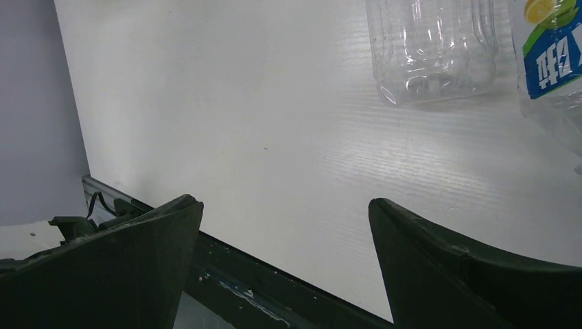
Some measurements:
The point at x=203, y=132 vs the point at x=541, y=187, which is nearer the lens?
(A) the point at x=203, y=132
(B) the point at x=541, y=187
(B) the point at x=541, y=187
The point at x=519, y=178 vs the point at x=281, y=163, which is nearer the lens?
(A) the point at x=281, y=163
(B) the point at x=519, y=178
(B) the point at x=519, y=178
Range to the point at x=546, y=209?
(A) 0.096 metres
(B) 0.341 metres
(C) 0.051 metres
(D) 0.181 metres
(D) 0.181 metres
